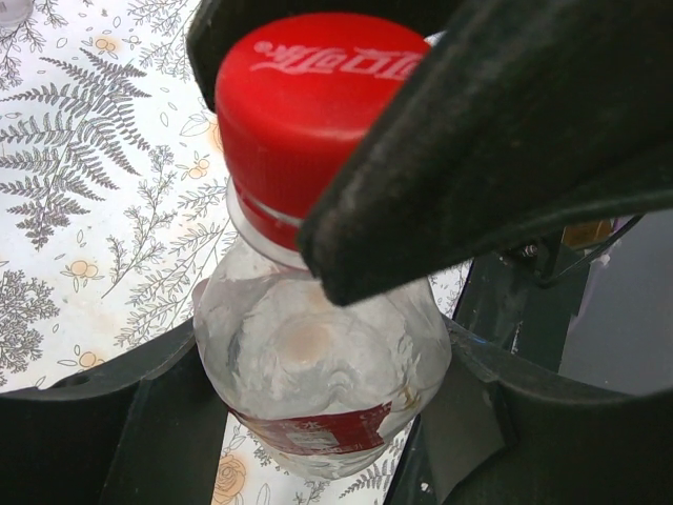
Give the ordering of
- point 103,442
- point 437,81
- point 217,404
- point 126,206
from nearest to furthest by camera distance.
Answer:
point 437,81 < point 103,442 < point 217,404 < point 126,206

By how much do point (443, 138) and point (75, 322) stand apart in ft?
0.970

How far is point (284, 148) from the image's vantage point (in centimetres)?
4.5

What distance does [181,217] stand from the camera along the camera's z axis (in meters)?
0.304

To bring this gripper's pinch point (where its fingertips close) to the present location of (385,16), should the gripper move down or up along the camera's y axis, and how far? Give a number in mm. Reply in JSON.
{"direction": "up", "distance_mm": 56}

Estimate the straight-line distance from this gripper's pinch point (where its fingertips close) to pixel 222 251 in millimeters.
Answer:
178

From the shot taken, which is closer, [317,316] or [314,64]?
[314,64]

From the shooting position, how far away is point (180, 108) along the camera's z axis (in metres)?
0.324

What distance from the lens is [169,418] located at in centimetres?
8.5

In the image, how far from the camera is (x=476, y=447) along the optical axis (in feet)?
0.259

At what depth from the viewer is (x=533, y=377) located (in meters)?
0.078

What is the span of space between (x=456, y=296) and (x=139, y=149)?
28.7 centimetres

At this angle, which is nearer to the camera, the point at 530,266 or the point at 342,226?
the point at 342,226

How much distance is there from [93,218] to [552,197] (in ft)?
1.008

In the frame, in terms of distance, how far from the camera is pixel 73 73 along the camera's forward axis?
0.303m

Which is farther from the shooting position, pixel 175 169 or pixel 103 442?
pixel 175 169

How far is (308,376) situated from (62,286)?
0.826 ft

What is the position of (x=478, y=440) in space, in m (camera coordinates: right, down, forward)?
(0.029, 0.035, 0.078)

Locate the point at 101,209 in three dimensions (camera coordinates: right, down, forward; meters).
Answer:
(-0.159, -0.033, 0.287)

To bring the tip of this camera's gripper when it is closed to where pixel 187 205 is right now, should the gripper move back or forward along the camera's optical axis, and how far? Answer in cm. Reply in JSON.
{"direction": "forward", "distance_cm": 15.8}

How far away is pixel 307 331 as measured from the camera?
0.080 m

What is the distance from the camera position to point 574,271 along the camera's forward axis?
1.374ft

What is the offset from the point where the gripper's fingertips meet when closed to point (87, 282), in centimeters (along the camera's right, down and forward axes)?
(-15.9, -0.1, 12.4)

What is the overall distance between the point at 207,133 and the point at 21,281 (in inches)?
6.52

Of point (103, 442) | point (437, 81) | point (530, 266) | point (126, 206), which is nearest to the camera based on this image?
point (437, 81)

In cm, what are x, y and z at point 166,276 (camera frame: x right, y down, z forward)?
(-11.4, 1.4, 29.1)

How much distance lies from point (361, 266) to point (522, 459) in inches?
1.77
